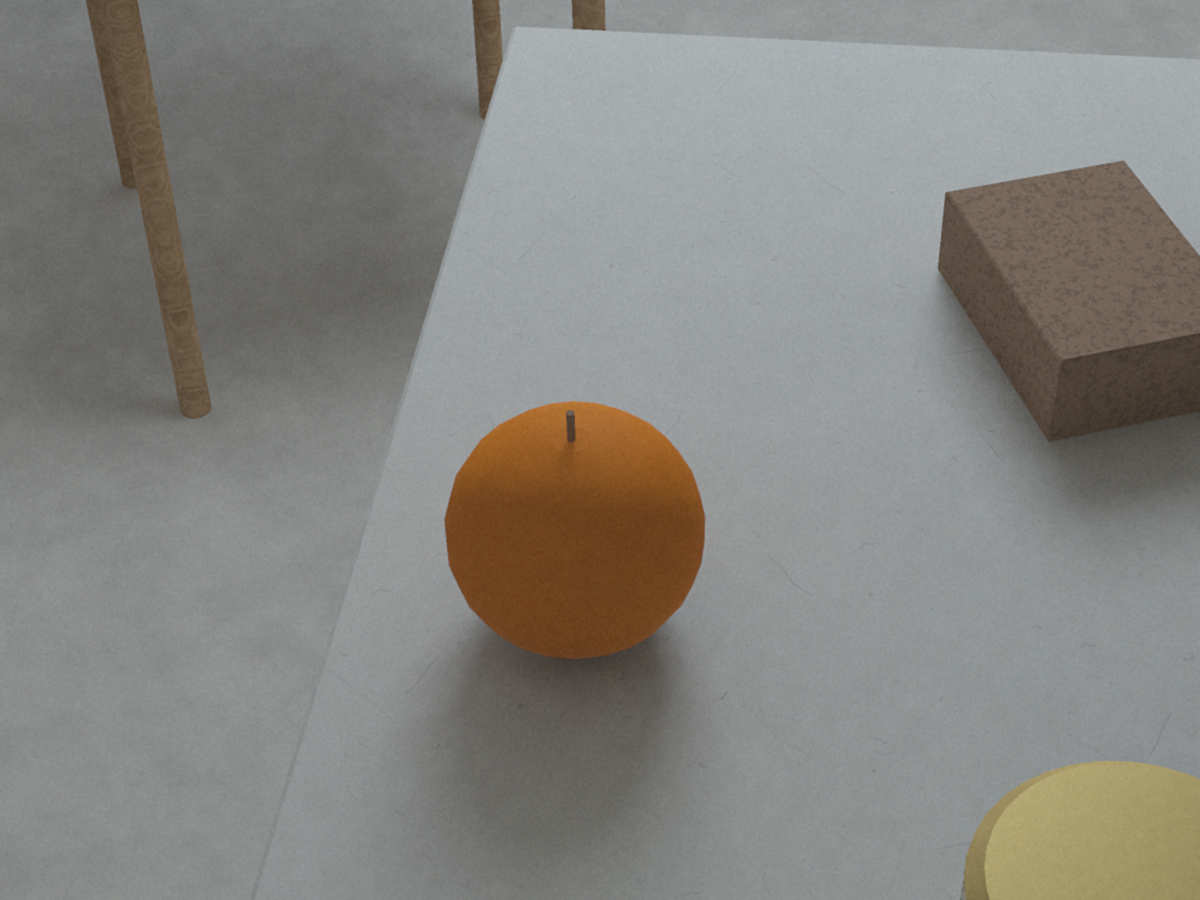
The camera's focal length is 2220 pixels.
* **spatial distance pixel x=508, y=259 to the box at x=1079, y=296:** 213mm
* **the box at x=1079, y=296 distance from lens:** 746mm
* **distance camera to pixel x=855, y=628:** 682mm
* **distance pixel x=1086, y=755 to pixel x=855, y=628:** 81mm
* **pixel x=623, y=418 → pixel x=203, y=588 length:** 1228mm
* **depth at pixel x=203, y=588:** 1831mm
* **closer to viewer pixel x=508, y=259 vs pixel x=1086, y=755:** pixel x=1086, y=755
